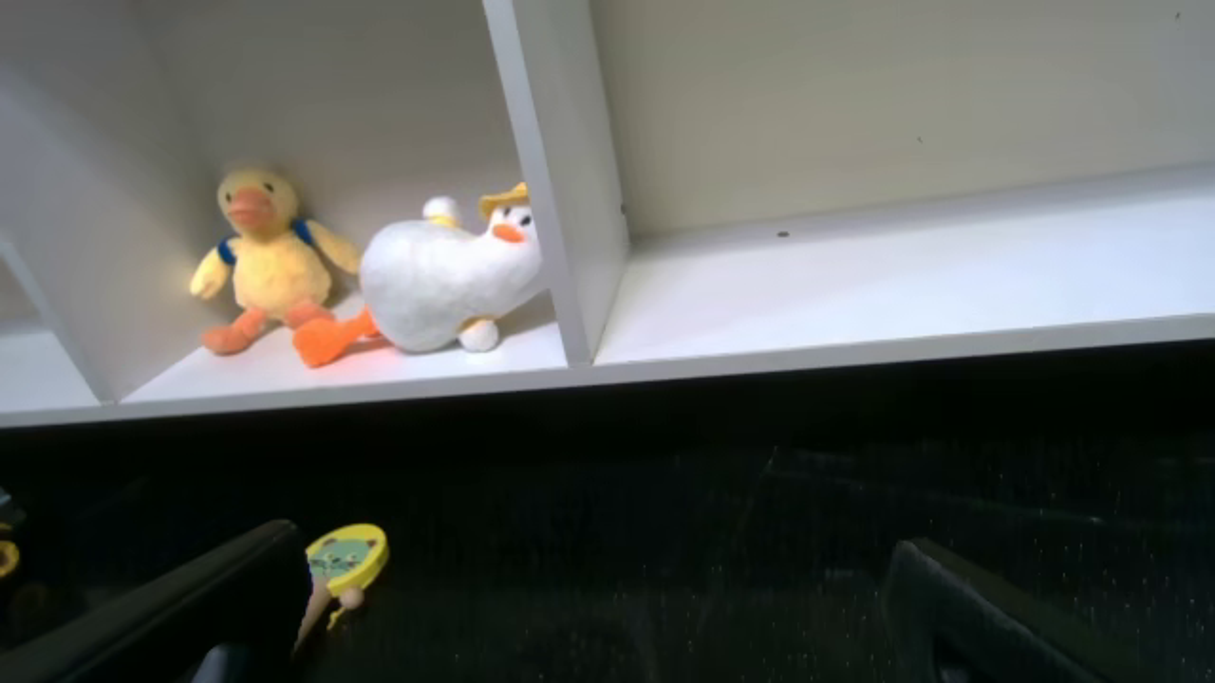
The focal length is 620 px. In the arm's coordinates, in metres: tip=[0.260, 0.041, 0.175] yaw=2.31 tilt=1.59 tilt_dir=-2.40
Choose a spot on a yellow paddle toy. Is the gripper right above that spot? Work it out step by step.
Yellow paddle toy: at (342, 564)
Where the gripper would land: below the image
Gap right in the image ≈ -0.178 m
Gap up in the image ≈ 0.165 m
Image right, in the arm's axes = (cos(yaw), sin(yaw)) = (cos(2.31), sin(2.31)) = (-0.674, 0.739)
Image up, in the arm's axes = (-sin(yaw), cos(yaw)) = (-0.739, -0.674)
Move = gap right × image right + gap up × image up = -0.178 × (-0.674, 0.739) + 0.165 × (-0.739, -0.674) = (-0.002, -0.243) m
Goal = tip + move = (0.260, 0.041) + (-0.002, -0.243) = (0.258, -0.202) m
Length of the move = √((-0.002)² + (-0.243)²) = 0.243 m
Lined up (within 0.02 m)? 0.243 ≥ 0.02, so no
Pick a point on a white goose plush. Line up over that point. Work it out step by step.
White goose plush: at (447, 281)
Where the gripper would land: below the image
Gap right in the image ≈ -0.100 m
Gap up in the image ≈ 0.243 m
Image right, in the arm's axes = (cos(yaw), sin(yaw)) = (cos(2.31), sin(2.31)) = (-0.674, 0.739)
Image up, in the arm's axes = (-sin(yaw), cos(yaw)) = (-0.739, -0.674)
Move = gap right × image right + gap up × image up = -0.100 × (-0.674, 0.739) + 0.243 × (-0.739, -0.674) = (-0.112, -0.238) m
Goal = tip + move = (0.260, 0.041) + (-0.112, -0.238) = (0.148, -0.197) m
Length of the move = √((-0.112)² + (-0.238)²) = 0.263 m
Lined up before moving (within 0.02 m)? 0.263 ≥ 0.02, so no
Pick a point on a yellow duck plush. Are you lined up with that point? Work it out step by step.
Yellow duck plush: at (264, 257)
Where the gripper would land: below the image
Gap right in the image ≈ -0.257 m
Gap up in the image ≈ 0.339 m
Image right, in the arm's axes = (cos(yaw), sin(yaw)) = (cos(2.31), sin(2.31)) = (-0.674, 0.739)
Image up, in the arm's axes = (-sin(yaw), cos(yaw)) = (-0.739, -0.674)
Move = gap right × image right + gap up × image up = -0.257 × (-0.674, 0.739) + 0.339 × (-0.739, -0.674) = (-0.077, -0.418) m
Goal = tip + move = (0.260, 0.041) + (-0.077, -0.418) = (0.183, -0.377) m
Length of the move = √((-0.077)² + (-0.418)²) = 0.425 m
Lined up (within 0.02 m)? 0.425 ≥ 0.02, so no
